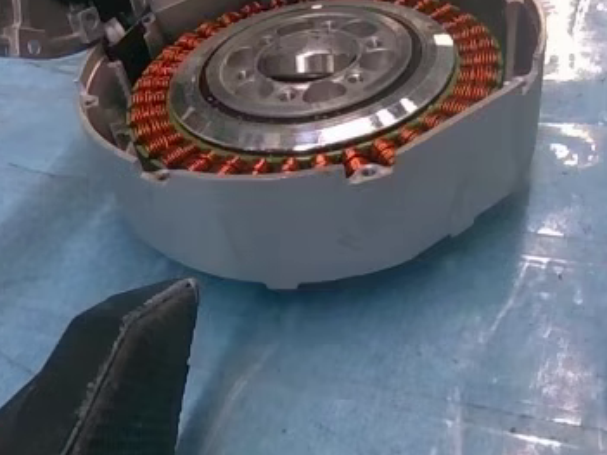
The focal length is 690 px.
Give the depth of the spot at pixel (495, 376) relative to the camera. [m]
about 0.114 m
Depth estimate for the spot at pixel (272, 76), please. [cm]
about 14.3 cm
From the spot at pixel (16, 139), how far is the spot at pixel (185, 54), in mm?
about 64 mm
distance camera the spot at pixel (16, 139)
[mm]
about 193 mm
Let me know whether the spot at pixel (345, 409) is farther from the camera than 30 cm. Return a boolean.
false
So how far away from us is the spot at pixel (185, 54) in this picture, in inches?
about 6.3 in
